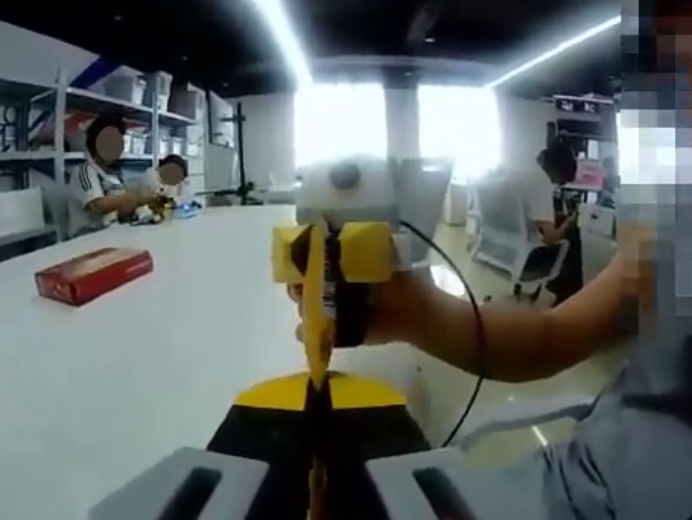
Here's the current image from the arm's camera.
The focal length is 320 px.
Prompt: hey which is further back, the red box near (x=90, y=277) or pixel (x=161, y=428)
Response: The red box near (x=90, y=277).

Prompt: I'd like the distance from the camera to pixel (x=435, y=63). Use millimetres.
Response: Roughly 4156 millimetres.

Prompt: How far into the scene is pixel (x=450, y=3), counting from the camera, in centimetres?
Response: Roughly 250.6 centimetres.

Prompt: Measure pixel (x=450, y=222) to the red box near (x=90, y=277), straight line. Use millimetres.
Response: Roughly 5022 millimetres.

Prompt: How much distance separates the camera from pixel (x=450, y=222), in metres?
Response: Roughly 4.956 metres.

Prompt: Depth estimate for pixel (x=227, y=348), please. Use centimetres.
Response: Roughly 36.2 centimetres.

